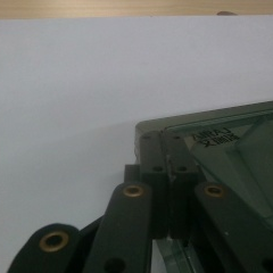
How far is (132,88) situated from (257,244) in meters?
0.191

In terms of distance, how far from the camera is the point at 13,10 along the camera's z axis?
0.292 m

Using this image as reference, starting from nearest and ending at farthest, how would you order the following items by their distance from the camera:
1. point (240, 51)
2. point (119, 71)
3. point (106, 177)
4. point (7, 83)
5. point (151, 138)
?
point (151, 138), point (106, 177), point (7, 83), point (119, 71), point (240, 51)

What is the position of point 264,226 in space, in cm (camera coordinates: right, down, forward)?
(2.9, 2.1, 5.7)

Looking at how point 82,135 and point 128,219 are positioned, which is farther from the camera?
point 82,135

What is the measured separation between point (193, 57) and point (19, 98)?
0.183 metres

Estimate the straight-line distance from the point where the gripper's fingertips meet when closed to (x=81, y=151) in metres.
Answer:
0.085

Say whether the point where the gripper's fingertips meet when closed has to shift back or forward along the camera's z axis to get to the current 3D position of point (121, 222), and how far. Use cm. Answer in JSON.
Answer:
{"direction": "back", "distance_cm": 5.3}

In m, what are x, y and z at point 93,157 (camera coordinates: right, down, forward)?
(-0.031, 0.015, 0.181)

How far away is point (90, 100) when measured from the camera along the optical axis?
0.210 metres

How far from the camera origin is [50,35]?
9.74 inches

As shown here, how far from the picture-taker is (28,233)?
0.145m

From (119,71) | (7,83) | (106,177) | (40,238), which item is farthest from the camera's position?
(119,71)

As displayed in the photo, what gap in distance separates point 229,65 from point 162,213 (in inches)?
9.61

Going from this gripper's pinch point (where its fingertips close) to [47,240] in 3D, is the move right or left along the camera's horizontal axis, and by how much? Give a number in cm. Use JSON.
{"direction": "left", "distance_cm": 3.0}

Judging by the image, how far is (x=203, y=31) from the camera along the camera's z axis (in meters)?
0.308

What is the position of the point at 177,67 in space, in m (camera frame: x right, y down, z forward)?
(0.043, -0.072, 0.257)

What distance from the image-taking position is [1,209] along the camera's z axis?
0.149 m

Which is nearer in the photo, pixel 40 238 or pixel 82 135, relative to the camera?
pixel 40 238

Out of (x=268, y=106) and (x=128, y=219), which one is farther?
(x=268, y=106)

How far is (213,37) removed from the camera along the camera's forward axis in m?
0.304

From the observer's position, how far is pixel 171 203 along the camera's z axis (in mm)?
79

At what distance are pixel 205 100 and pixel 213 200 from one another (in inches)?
7.25

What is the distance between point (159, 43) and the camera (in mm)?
274

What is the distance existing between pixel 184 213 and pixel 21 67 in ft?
0.655

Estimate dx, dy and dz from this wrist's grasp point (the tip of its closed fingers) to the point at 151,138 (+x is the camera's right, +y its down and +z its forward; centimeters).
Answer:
(-0.2, -0.7, 0.2)
